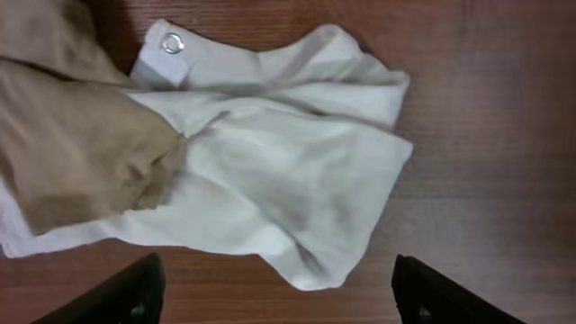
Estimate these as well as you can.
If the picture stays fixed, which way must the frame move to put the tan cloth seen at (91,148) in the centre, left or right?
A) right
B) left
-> B) left
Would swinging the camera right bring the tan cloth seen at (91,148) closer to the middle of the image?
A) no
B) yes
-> A) no
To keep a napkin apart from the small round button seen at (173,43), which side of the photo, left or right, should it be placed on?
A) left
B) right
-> B) right
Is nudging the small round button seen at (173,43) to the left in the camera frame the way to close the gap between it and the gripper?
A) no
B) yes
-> A) no
